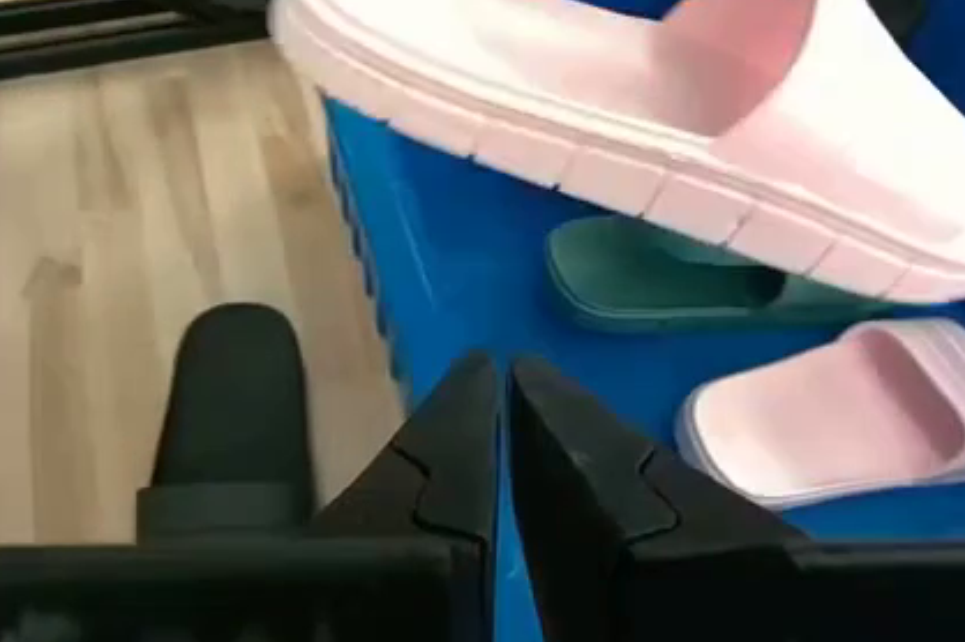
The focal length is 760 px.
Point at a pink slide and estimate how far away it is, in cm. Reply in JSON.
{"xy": [915, 405], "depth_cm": 42.8}
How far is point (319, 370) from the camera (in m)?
0.475
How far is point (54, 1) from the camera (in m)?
0.628
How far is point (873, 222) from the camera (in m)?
0.196
